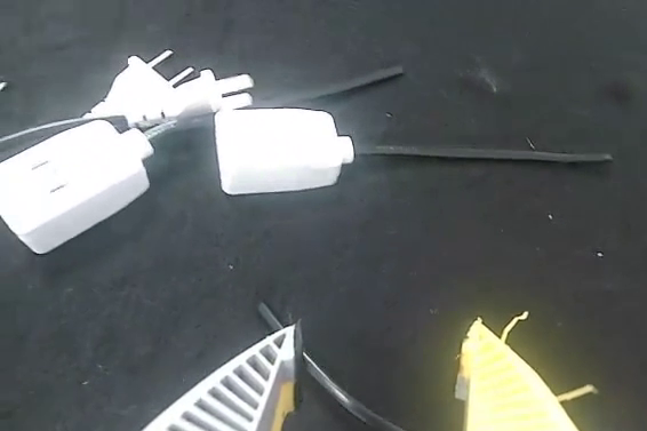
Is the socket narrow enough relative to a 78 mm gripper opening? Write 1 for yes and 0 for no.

1

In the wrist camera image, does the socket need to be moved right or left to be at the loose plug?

left

